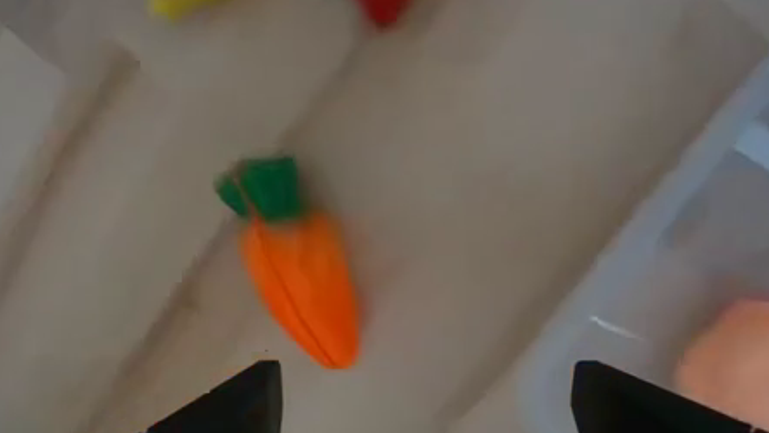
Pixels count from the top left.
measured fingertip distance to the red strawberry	6.6 inches
